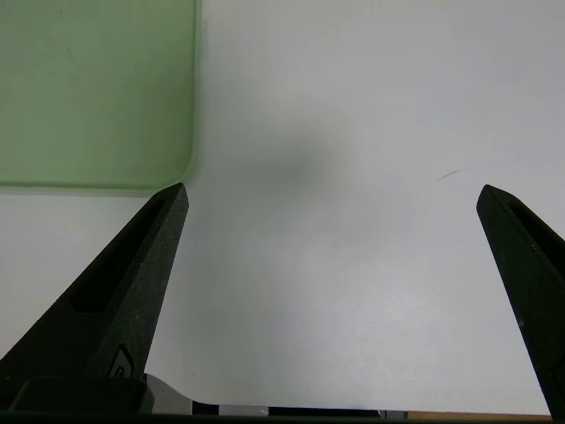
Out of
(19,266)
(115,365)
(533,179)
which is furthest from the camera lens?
(19,266)

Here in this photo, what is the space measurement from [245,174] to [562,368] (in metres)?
0.26

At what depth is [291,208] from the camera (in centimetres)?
30.6

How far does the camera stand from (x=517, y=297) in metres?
0.10

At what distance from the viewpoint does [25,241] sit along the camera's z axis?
31.8 centimetres

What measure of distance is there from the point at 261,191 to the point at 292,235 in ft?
0.14

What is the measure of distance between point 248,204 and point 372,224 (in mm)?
100

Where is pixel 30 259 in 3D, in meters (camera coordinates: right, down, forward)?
(-0.205, 0.039, 0.317)

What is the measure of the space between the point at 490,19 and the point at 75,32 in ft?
1.10

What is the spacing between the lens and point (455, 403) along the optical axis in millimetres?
295

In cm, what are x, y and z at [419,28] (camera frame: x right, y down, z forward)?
(11.1, -14.7, 30.2)

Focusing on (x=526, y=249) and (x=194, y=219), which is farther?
(x=194, y=219)

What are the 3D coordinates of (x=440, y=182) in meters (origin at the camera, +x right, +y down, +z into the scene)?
(0.126, -0.024, 0.299)

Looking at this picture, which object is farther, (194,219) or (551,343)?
(194,219)

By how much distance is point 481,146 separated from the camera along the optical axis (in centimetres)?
29.7

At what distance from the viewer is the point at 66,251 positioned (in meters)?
0.32

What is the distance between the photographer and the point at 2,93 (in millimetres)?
318

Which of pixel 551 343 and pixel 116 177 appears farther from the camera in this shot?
pixel 116 177

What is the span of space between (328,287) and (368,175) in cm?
9.5

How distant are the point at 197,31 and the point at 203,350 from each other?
256mm

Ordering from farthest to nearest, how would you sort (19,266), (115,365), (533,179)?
(19,266), (533,179), (115,365)

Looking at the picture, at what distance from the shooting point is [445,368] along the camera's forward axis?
11.66 inches

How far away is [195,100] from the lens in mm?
310
